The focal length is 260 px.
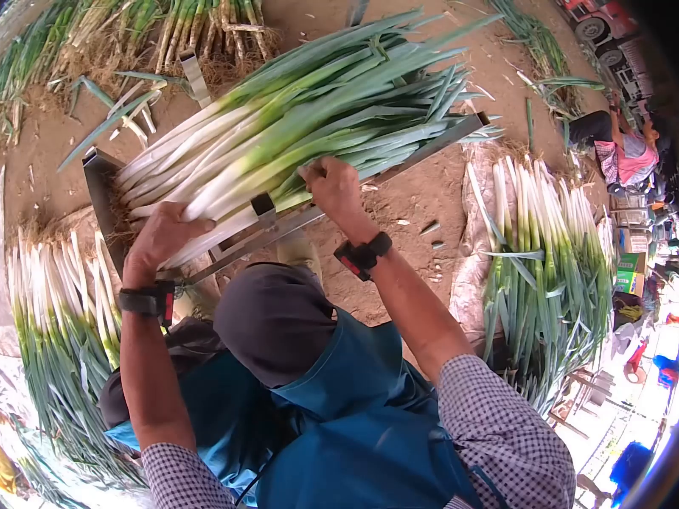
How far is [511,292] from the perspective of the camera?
89.5 cm

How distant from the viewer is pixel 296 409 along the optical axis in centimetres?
35.5

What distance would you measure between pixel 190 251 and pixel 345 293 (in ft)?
1.54

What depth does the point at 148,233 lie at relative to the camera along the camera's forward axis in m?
0.27

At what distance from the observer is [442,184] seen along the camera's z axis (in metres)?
0.88

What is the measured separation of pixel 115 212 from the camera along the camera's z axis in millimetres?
346

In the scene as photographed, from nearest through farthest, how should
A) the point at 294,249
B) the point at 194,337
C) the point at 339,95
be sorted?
the point at 339,95
the point at 194,337
the point at 294,249

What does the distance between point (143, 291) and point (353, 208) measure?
1.011ft

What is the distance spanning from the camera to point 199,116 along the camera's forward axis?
40.1 cm

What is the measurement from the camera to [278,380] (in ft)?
0.93

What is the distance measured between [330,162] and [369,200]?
0.41 m

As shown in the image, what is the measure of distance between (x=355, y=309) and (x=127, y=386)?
25.49 inches

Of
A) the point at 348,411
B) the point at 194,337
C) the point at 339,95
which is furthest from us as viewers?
the point at 194,337

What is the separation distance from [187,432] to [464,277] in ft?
3.01

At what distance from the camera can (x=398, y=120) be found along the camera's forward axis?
0.42 metres

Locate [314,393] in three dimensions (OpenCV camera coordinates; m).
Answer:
(-0.028, 0.176, 0.295)

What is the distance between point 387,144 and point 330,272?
43.9cm

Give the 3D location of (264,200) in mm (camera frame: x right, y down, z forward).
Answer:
(-87, -64, 290)

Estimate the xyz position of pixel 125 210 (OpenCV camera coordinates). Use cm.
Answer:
(-40.8, -8.7, 37.1)

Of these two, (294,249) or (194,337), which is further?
(294,249)

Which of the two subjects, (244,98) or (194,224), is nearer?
(194,224)

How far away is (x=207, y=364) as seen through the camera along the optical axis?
15.38 inches

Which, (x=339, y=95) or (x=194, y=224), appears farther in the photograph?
(x=339, y=95)
